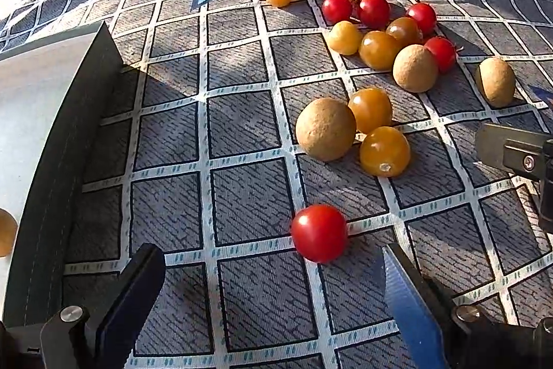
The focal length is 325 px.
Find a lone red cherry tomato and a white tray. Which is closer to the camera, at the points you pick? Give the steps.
Lone red cherry tomato: at (318, 232), depth ≈ 11.1 cm
White tray: at (77, 127), depth ≈ 14.5 cm
Depths: 11.1 < 14.5
Closer: lone red cherry tomato
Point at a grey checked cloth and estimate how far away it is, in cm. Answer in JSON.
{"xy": [245, 127], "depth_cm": 15.9}
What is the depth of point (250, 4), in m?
0.22
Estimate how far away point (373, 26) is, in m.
0.19
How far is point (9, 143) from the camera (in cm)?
16.7
